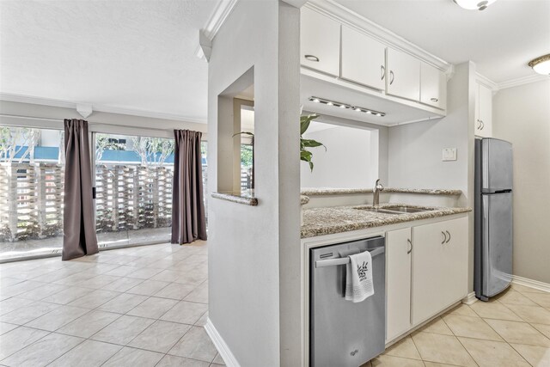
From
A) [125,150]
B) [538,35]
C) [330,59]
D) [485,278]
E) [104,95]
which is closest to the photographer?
[330,59]

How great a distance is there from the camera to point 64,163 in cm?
398

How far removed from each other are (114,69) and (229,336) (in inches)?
108

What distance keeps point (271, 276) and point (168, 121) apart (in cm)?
432

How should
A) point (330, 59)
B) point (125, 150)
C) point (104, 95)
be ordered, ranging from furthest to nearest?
point (125, 150) → point (104, 95) → point (330, 59)

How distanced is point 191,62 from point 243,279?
2154mm

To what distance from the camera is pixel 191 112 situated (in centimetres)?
453

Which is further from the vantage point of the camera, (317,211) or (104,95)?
(104,95)

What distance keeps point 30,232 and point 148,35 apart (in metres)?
3.75

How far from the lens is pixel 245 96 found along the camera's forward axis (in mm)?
1942

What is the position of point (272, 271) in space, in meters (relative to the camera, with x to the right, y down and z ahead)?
(-0.01, 0.40, 1.16)

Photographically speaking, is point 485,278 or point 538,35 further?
point 485,278

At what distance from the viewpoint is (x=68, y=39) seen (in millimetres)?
2066

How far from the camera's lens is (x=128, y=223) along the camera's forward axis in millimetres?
4617

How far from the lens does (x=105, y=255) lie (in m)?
3.99

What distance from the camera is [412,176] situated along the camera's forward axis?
9.09ft

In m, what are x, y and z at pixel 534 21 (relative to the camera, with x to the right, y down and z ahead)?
(1.81, -1.13, 1.78)

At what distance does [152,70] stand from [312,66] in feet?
6.48

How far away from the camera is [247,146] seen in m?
5.36

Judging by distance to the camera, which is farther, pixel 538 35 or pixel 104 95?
pixel 104 95

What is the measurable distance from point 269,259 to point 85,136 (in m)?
4.18

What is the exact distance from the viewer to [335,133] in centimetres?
485

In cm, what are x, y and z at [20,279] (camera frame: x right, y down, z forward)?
(-303, 114, 304)
